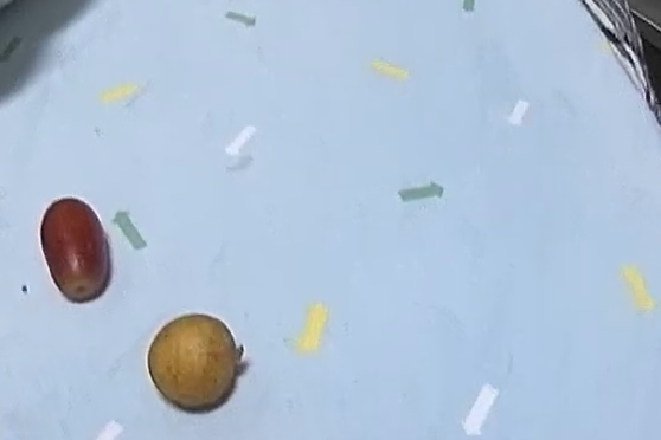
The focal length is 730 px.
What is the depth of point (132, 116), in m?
0.252
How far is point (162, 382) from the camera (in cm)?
17.7
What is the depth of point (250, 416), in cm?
18.1
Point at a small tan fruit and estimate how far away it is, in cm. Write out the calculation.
Position in the image: (192, 355)
Edge pixels: (170, 322), (219, 403)
Size in pixels = √((219 - 170)² + (403 - 322)²) = 95 px
Physical size ≈ 2.3 cm
Depth = focal length × physical size / size in pixels = 730 × 2.3 / 95 = 17.7 cm
